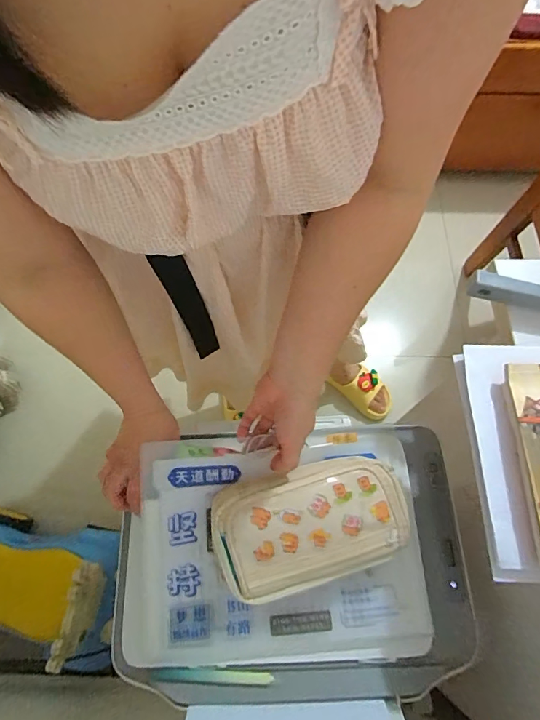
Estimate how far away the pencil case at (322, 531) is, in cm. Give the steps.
Edge pixels: (215, 555), (403, 494)
Actual size ≈ 22.2 cm
Size in the image = √((403 - 215)² + (555 - 494)²) = 198 px
Focal length ≈ 410 px
Distance = focal length · actual size / size in the image = 410 · 22.2 / 198 = 46.0 cm
